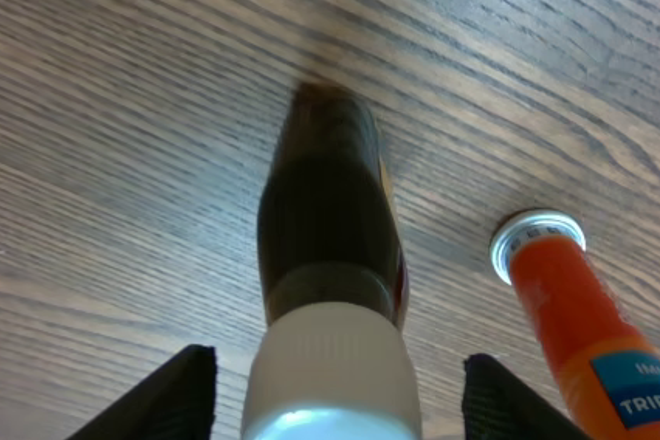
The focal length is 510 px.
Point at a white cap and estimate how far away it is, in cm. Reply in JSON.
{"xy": [330, 408], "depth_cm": 7.0}
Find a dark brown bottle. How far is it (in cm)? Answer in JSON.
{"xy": [330, 256], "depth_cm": 9.7}
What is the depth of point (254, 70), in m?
0.161
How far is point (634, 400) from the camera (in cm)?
11.8
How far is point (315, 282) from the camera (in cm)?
9.1
